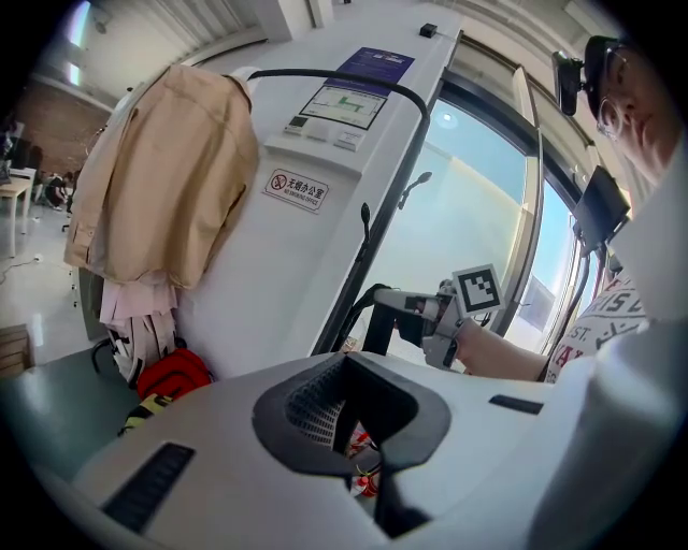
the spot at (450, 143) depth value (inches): 31
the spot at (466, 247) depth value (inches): 33
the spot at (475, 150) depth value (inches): 31
